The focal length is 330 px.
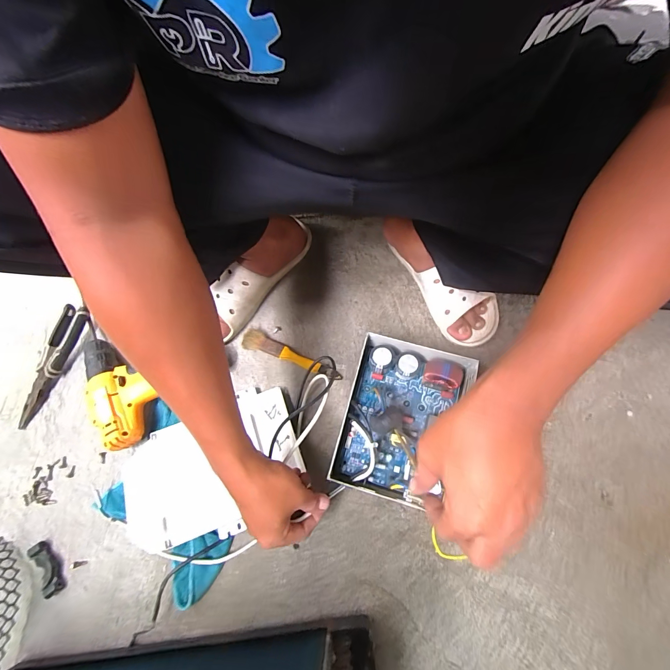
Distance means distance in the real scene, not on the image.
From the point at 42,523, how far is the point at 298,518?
0.388 m

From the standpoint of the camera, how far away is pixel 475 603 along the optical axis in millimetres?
428

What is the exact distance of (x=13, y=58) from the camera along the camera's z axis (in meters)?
0.159

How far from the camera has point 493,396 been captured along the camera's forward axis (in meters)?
0.239

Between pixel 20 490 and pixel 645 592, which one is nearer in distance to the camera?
pixel 645 592

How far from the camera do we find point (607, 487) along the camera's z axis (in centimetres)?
46.6

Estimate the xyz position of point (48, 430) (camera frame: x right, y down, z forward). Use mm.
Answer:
(-450, 149, 513)

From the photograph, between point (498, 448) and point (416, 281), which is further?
point (416, 281)

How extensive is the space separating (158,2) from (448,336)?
488 mm

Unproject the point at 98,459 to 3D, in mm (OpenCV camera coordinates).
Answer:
(-358, 189, 496)

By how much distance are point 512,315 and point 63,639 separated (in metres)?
0.803

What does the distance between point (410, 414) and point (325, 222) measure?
1.283 ft

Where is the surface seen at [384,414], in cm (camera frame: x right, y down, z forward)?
(6.3, 10.0, 41.1)

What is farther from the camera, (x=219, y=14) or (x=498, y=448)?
(x=498, y=448)

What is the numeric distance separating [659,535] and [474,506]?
426 mm

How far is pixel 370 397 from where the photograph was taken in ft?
1.558

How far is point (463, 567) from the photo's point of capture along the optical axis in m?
0.443

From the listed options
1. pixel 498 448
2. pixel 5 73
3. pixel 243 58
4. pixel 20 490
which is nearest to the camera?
pixel 5 73

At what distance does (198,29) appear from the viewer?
18.6 centimetres

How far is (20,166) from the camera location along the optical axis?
0.207m

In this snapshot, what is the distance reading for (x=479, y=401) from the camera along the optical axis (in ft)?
0.797

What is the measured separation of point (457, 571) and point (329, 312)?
0.419 meters

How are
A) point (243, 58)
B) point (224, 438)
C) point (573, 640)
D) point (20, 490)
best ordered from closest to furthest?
point (243, 58)
point (224, 438)
point (573, 640)
point (20, 490)
